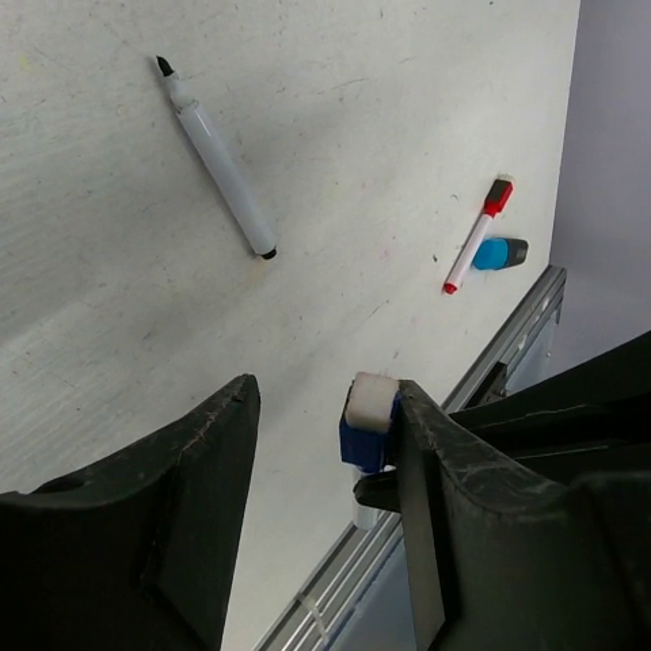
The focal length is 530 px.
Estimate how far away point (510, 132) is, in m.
0.425
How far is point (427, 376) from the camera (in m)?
0.431
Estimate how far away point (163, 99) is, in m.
0.175
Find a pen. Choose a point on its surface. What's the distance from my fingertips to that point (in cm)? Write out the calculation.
Where the fingertips would meet: pixel (323, 390), depth ~ 14.9 cm
Pen: pixel (194, 118), depth ~ 17.9 cm
Ahead = object depth - fingertip depth = 17.9 - 14.9 = 3.0 cm
Right of the fingertips ~ -4.5 cm
Down from the fingertips ~ -8.8 cm
Total distance = sqrt(ahead**2 + right**2 + down**2) = sqrt(3.0**2 + (-4.5)**2 + (-8.8)**2) = 10.3 cm
